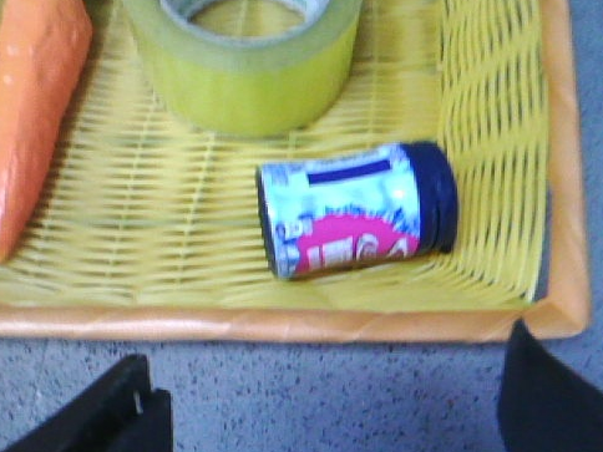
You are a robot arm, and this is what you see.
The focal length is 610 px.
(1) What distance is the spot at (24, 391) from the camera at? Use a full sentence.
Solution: The spot at (24, 391) lies at roughly 260 mm from the camera.
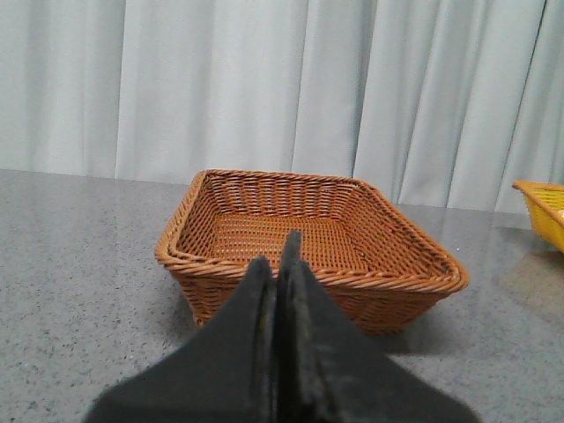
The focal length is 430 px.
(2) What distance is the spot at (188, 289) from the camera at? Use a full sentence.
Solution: The spot at (188, 289) lies at roughly 318 mm from the camera.
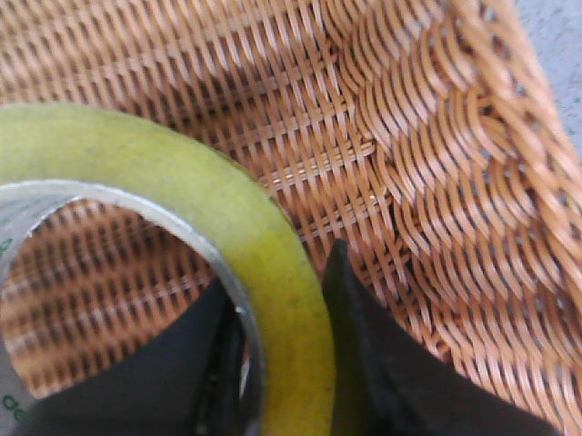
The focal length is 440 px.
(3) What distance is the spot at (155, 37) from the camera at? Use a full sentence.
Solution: The spot at (155, 37) lies at roughly 182 mm from the camera.
